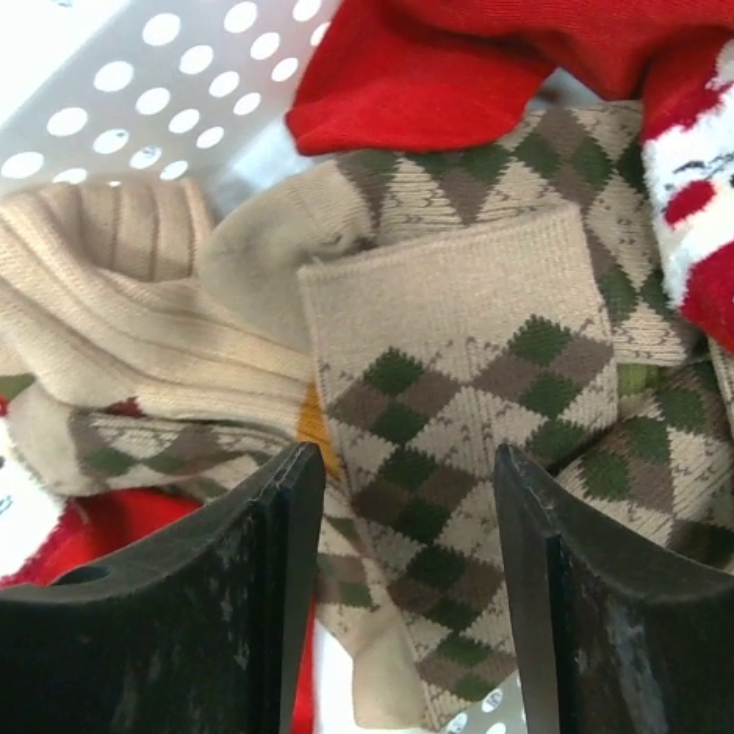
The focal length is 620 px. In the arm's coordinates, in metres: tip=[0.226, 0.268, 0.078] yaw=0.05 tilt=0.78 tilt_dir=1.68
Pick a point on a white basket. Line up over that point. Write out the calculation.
White basket: at (171, 86)
Where the gripper would land: (409, 451)
Error right in the picture ~ -0.056 m
Error up in the picture ~ 0.093 m
Picture right, in the arm's axes = (cos(yaw), sin(yaw)) = (cos(0.05), sin(0.05)) = (0.999, 0.050)
Picture up, in the arm's axes = (-sin(yaw), cos(yaw)) = (-0.050, 0.999)
Move = error right * picture right + error up * picture up = -0.056 * (0.999, 0.050) + 0.093 * (-0.050, 0.999) = (-0.061, 0.090) m
Target = tip + move = (0.226, 0.268) + (-0.061, 0.090) = (0.165, 0.358) m
Length of the move = sqrt((-0.061)**2 + 0.090**2) = 0.109 m
Lined up to begin with (within 0.02 m)? 0.109 >= 0.02, so no
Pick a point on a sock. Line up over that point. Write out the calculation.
Sock: at (68, 288)
Where the gripper would land: (409, 451)
Error right in the picture ~ -0.076 m
Error up in the picture ~ 0.043 m
Picture right, in the arm's axes = (cos(yaw), sin(yaw)) = (cos(0.05), sin(0.05)) = (0.999, 0.050)
Picture up, in the arm's axes = (-sin(yaw), cos(yaw)) = (-0.050, 0.999)
Move = error right * picture right + error up * picture up = -0.076 * (0.999, 0.050) + 0.043 * (-0.050, 0.999) = (-0.078, 0.039) m
Target = tip + move = (0.226, 0.268) + (-0.078, 0.039) = (0.148, 0.307) m
Length of the move = sqrt((-0.078)**2 + 0.039**2) = 0.087 m
Lined up to begin with (within 0.02 m)? 0.087 >= 0.02, so no
